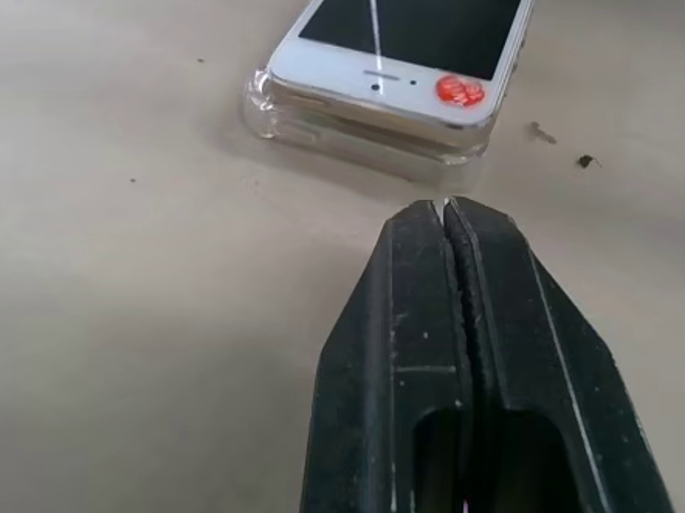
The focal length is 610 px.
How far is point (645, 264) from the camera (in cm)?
12.7
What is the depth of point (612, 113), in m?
0.16
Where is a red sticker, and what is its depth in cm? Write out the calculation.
Pixel: (459, 92)
Edges: (435, 85), (482, 97)
Apparent size = sqrt((482 - 435)^2 + (97 - 85)^2) = 49 px
Actual size: about 1.1 cm
Depth = focal length * actual size / apparent size = 610 * 1.1 / 49 = 13.7 cm
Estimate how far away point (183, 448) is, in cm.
9.4
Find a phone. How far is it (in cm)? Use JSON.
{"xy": [405, 45], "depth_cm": 15.3}
